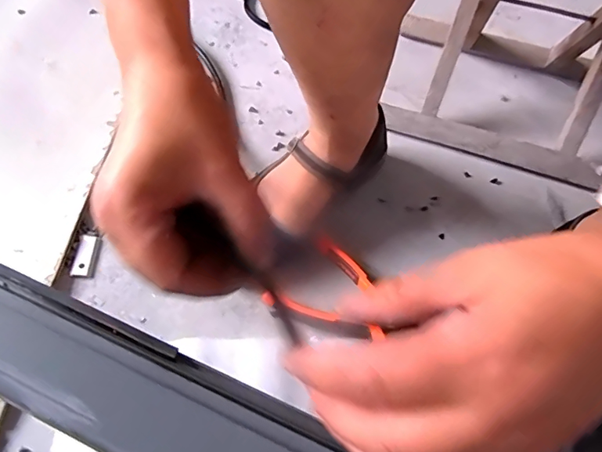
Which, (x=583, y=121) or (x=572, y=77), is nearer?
(x=583, y=121)

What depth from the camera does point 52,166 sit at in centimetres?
51.1

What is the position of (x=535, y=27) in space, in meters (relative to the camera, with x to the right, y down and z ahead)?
(0.400, -0.340, 0.818)

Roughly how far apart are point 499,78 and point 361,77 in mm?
450

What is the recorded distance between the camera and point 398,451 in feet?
0.561

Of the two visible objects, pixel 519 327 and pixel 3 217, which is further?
pixel 3 217

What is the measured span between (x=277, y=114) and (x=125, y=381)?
459mm

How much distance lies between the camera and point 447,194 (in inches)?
21.51

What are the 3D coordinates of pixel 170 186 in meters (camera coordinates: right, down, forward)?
(-0.059, -0.018, 0.202)

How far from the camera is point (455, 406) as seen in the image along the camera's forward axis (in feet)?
0.526

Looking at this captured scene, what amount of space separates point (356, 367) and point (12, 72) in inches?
26.07

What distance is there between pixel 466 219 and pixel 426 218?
0.146 feet

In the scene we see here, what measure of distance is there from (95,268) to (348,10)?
0.341 metres

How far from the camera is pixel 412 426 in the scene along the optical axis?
16.8 cm

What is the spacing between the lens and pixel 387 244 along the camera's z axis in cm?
50.1

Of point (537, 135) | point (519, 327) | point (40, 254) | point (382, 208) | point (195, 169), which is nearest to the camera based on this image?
point (519, 327)

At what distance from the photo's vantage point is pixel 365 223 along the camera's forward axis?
1.695 ft

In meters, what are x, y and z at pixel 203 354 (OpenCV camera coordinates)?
(-0.087, 0.114, 0.401)

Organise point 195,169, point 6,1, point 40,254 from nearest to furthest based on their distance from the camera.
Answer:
1. point 195,169
2. point 40,254
3. point 6,1

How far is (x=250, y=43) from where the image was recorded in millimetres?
681

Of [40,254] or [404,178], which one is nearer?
[40,254]

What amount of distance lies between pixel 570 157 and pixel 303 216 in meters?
0.334

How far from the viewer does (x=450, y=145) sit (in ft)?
1.882
